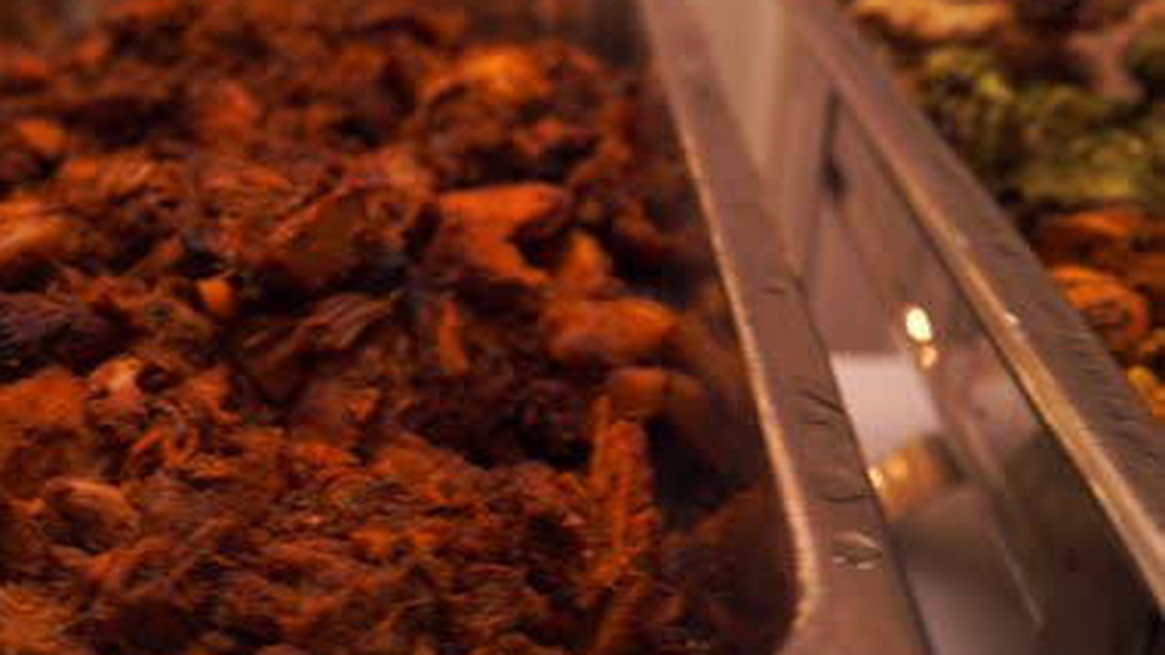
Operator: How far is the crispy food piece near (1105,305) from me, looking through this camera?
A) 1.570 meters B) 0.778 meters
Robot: B)
